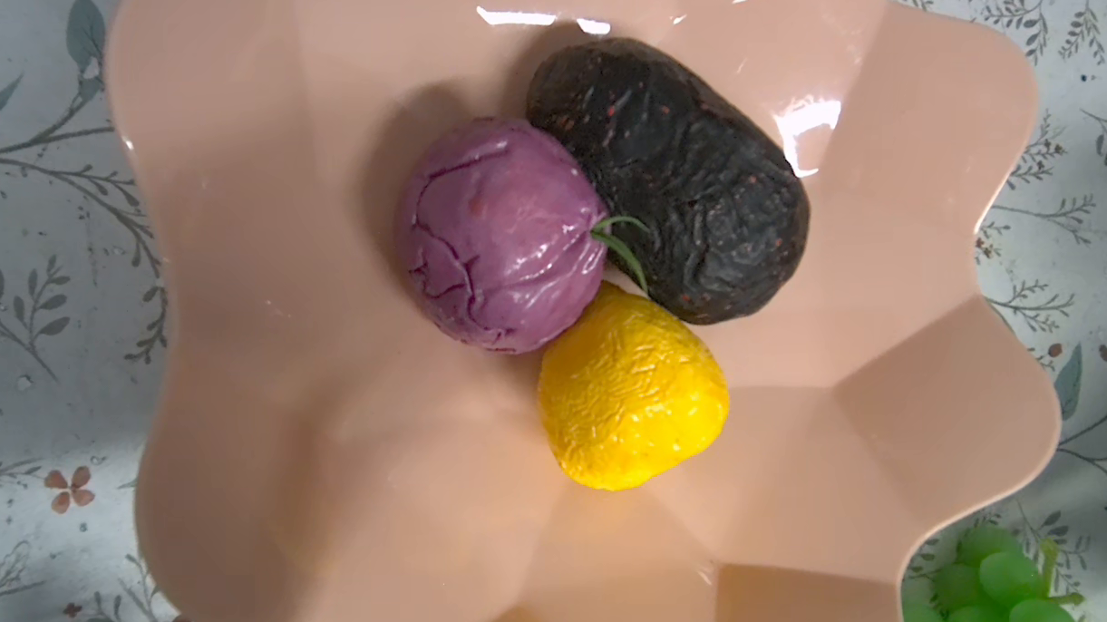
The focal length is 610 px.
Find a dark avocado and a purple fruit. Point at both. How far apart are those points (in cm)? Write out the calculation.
Dark avocado: at (677, 158), depth ~ 15.8 cm
Purple fruit: at (501, 208), depth ~ 14.4 cm
Difference across the image ~ 4.8 cm
Depth difference = 15.8 - 14.4 = 1.4 cm
Total distance = sqrt(difference across the image**2 + depth difference**2) = sqrt(4.8**2 + 1.4**2) = 5.0 cm
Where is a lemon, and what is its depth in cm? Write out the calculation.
Position in the image: (635, 389)
Edge pixels: (563, 468), (689, 329)
Size in pixels = sqrt((689 - 563)**2 + (468 - 329)**2) = 188 px
Actual size ~ 4.9 cm
Depth = focal length * actual size / size in pixels = 610 * 4.9 / 188 = 15.9 cm
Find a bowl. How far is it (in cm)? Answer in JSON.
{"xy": [363, 517], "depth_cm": 16.0}
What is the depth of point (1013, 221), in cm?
26.6
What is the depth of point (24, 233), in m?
0.169
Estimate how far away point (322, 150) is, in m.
0.163
